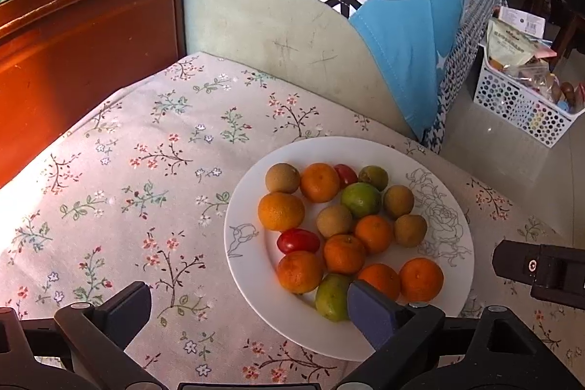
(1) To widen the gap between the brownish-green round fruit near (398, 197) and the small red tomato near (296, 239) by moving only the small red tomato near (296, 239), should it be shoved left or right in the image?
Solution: left
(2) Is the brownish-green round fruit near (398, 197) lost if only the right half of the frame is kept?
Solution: no
